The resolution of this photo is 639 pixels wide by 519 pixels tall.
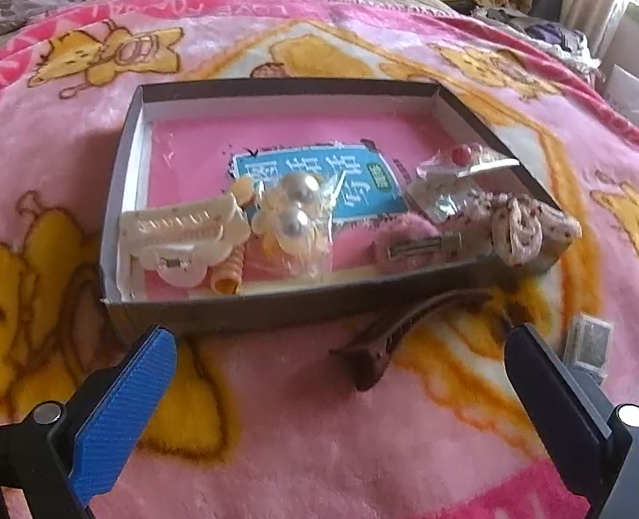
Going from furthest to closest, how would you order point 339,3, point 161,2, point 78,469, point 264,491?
point 339,3 → point 161,2 → point 264,491 → point 78,469

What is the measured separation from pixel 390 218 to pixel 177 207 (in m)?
0.148

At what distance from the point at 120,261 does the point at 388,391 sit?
162mm

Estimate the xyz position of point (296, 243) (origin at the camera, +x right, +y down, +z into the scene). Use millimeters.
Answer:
(-12, -9, 220)

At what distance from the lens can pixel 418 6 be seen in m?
0.736

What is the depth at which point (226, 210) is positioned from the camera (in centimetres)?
20.7

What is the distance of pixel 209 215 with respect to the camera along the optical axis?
209 mm

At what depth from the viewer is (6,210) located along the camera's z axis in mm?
236

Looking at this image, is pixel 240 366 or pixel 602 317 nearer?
pixel 240 366

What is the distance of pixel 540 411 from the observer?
82 mm

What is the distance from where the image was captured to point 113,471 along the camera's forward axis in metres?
0.073

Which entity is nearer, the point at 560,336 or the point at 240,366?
the point at 240,366

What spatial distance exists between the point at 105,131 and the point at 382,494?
34.2 centimetres

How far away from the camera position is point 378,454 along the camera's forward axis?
186 millimetres

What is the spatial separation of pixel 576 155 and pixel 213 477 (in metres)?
0.498

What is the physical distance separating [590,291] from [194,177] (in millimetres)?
319

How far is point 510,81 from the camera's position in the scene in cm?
54.5

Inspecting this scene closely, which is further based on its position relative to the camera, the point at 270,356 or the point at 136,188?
the point at 136,188

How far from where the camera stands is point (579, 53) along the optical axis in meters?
1.130

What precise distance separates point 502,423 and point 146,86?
36.6 cm

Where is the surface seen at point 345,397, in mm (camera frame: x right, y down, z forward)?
(13, 72, 203)

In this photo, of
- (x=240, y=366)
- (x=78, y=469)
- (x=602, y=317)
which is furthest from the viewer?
(x=602, y=317)

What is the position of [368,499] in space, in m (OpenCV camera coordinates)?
(0.022, 0.118, 0.172)
